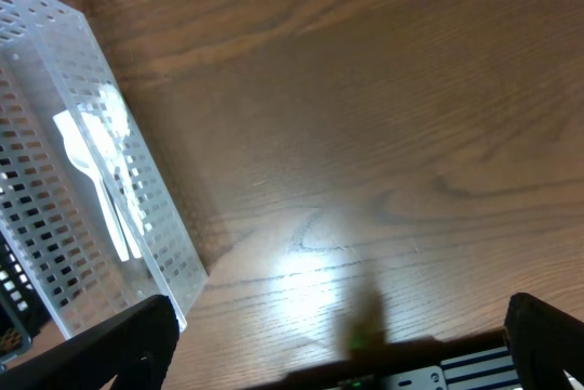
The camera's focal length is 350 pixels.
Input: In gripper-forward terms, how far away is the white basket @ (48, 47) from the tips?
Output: 233 millimetres
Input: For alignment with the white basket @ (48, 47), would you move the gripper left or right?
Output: left
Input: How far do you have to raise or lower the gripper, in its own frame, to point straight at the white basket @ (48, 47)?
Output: up: 62 millimetres
